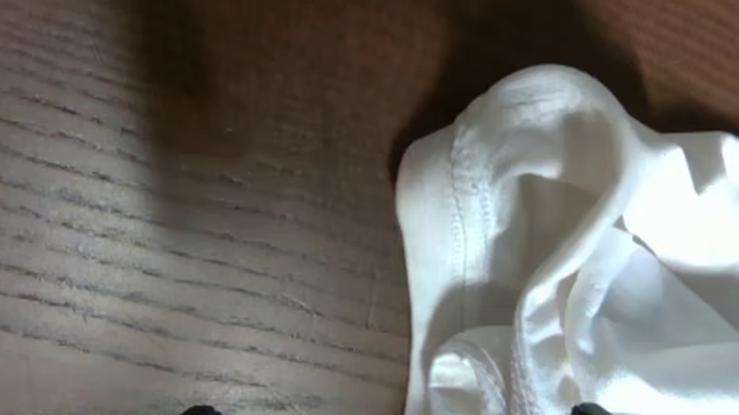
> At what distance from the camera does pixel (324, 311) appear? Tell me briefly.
I'd estimate 15.9 centimetres.
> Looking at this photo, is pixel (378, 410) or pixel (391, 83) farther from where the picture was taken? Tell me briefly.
Pixel (378, 410), it's more distant.
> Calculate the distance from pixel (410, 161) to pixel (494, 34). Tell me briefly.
I'd say 3.6 centimetres.
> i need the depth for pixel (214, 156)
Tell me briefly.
13.9 centimetres.
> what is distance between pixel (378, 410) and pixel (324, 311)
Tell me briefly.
Just about 3.7 centimetres.
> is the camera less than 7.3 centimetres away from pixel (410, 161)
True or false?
false
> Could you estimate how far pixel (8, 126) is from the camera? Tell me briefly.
12.8 centimetres, roughly.
